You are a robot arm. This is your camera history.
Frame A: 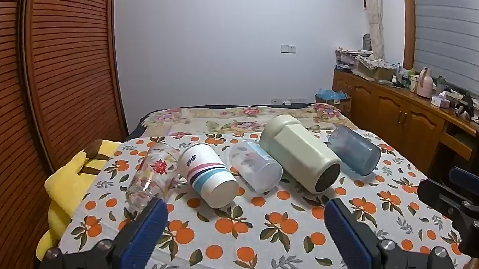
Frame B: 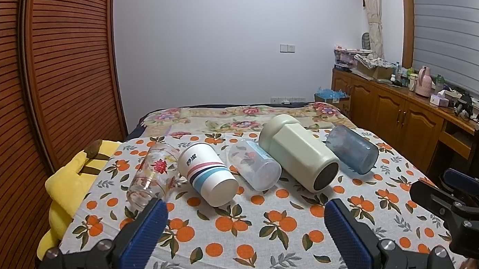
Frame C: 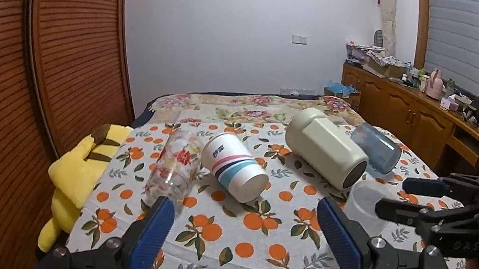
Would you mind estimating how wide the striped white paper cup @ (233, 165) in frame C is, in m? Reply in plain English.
The width of the striped white paper cup @ (233, 165) in frame C is 0.057 meters.
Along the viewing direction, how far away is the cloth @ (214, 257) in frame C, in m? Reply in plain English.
The cloth @ (214, 257) in frame C sits 0.200 meters from the camera.
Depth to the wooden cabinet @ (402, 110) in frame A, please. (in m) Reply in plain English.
The picture puts the wooden cabinet @ (402, 110) in frame A at a depth of 1.270 meters.
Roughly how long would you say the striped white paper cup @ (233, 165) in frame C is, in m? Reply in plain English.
Judging from the image, the striped white paper cup @ (233, 165) in frame C is about 0.101 meters long.
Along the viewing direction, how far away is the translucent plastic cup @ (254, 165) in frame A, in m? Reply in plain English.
The translucent plastic cup @ (254, 165) in frame A has a depth from the camera of 0.307 meters.
